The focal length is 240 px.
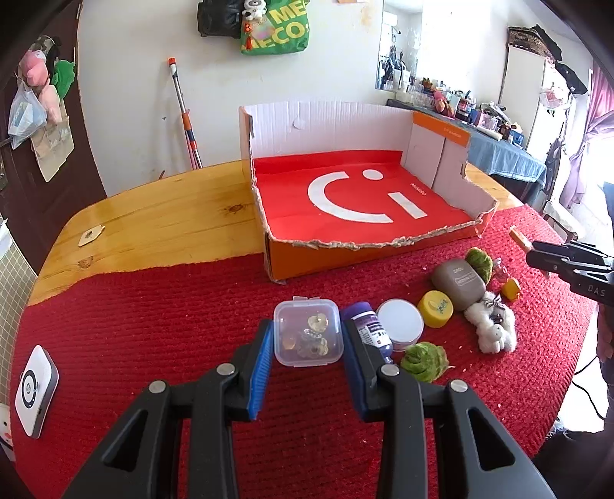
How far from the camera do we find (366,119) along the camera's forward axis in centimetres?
30.3

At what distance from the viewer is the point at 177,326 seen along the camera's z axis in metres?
0.156

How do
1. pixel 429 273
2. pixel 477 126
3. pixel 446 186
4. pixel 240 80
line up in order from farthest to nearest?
pixel 477 126 → pixel 240 80 → pixel 446 186 → pixel 429 273

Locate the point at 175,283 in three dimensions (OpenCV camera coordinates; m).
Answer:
(-0.117, 0.015, 0.185)

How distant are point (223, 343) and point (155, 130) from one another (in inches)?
53.23

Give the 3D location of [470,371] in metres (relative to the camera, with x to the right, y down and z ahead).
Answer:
(0.124, 0.080, 0.135)

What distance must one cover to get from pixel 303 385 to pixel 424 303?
0.108m

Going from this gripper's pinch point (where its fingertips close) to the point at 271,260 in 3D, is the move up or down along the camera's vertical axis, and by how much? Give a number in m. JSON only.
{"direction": "up", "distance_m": 0.039}

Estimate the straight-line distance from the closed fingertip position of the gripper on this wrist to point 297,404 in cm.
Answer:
5.0

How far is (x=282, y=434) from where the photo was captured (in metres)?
0.113

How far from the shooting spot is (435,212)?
0.868 feet

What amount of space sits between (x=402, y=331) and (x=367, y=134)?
308 mm

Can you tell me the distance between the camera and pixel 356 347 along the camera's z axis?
0.298 feet

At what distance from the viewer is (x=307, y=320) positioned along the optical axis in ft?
0.378

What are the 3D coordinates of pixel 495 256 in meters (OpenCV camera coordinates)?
(0.233, -0.012, 0.223)

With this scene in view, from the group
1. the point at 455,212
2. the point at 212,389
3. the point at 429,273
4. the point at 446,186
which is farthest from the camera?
the point at 446,186

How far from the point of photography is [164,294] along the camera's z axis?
17.6cm

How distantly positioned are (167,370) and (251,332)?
0.069 m

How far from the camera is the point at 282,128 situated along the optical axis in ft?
0.926

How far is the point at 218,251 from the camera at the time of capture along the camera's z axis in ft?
0.719

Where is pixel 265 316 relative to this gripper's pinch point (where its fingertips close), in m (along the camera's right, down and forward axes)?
(-0.031, 0.002, 0.037)

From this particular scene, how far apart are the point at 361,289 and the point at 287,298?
60mm

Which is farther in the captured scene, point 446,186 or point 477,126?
point 477,126

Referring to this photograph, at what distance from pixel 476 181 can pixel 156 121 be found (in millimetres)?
1413

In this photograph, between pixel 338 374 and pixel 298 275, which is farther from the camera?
pixel 298 275

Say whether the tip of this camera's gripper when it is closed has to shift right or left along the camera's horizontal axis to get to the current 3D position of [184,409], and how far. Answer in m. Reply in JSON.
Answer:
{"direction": "left", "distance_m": 0.041}

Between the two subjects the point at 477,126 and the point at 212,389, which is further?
the point at 477,126
